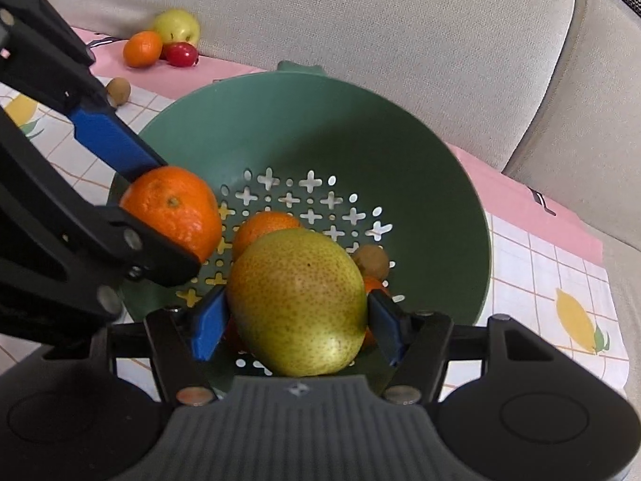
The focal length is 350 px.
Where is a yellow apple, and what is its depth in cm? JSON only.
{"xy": [177, 25], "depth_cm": 34.9}
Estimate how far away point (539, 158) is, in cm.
36.8
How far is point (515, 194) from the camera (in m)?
0.328
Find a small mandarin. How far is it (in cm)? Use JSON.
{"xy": [142, 48], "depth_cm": 32.1}
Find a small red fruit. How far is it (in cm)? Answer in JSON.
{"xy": [182, 55], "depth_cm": 34.8}
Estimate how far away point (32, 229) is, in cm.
5.2
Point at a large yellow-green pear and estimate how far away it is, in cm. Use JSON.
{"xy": [298, 301], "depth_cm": 11.5}
